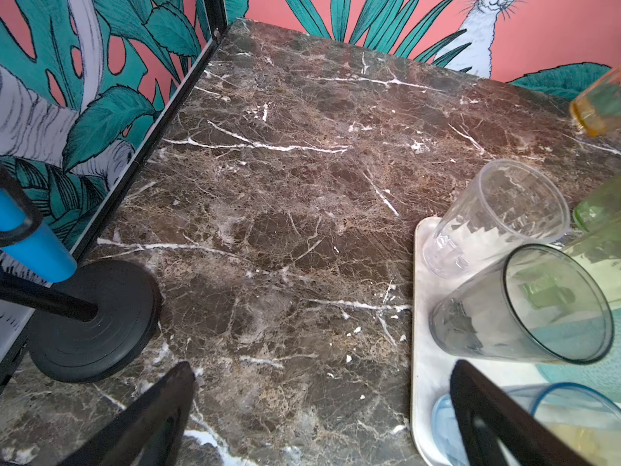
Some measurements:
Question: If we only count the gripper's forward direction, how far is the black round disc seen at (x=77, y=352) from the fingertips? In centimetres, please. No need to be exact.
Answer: The remaining forward travel before the fingers are even with the black round disc seen at (x=77, y=352) is 11 cm.

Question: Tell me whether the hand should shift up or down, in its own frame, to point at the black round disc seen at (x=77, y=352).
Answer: In the gripper frame, the vertical direction toward the black round disc seen at (x=77, y=352) is down.

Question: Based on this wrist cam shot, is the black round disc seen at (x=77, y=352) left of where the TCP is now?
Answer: Yep

